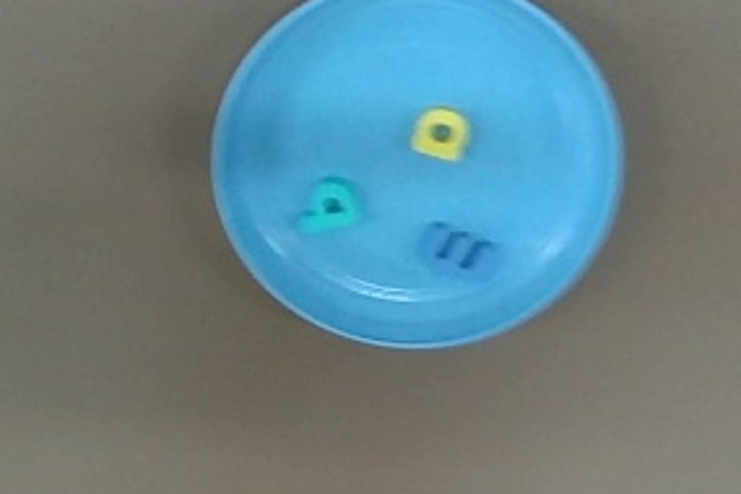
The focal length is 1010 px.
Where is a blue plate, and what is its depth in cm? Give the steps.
Pixel: (414, 149)
Edges: (214, 161), (622, 161)
Apparent span = 622 - 214 = 408 px
True span: about 19.9 cm
Distance = focal length * true span / apparent span = 1010 * 19.9 / 408 = 49.3 cm
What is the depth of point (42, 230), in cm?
53.0
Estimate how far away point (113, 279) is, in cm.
54.1
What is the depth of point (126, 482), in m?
0.589
